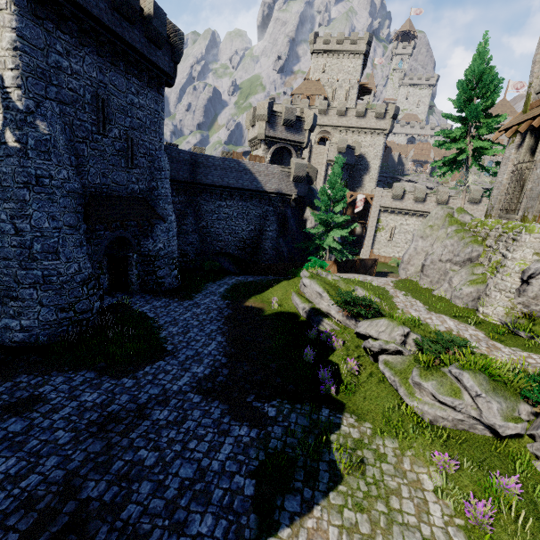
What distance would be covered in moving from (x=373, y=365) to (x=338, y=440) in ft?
14.8

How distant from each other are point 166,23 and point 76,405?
20.4 m

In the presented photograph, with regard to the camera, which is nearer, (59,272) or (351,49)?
(59,272)

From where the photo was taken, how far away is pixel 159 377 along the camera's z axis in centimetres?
1131

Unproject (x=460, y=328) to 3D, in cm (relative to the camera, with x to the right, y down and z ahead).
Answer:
(890, 274, 1344)

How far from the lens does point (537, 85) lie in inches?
663

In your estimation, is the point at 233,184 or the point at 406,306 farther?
the point at 233,184

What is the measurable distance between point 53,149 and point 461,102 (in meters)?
27.3

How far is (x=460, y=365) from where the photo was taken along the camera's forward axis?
30.1ft

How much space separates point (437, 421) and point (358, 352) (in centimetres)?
450

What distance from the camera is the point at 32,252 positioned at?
464 inches

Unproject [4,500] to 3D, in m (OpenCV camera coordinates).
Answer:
(-6.10, 5.28, 6.42)

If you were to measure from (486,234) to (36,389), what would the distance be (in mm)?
24520

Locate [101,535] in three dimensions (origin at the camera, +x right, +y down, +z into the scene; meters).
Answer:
(-3.52, 5.54, 5.86)

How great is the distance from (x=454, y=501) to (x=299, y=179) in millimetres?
26399

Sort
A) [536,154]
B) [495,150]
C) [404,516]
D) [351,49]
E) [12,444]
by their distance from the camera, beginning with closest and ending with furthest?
[404,516] < [12,444] < [536,154] < [495,150] < [351,49]

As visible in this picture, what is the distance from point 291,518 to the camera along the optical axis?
6.56 metres

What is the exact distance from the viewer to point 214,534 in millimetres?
6061

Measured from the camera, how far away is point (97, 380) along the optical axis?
1081 centimetres

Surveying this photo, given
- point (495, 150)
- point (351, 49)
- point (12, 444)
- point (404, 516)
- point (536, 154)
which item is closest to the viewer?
point (404, 516)

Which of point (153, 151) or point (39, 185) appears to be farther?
point (153, 151)

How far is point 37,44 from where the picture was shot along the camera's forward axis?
11.1 metres

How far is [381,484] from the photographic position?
25.1 feet
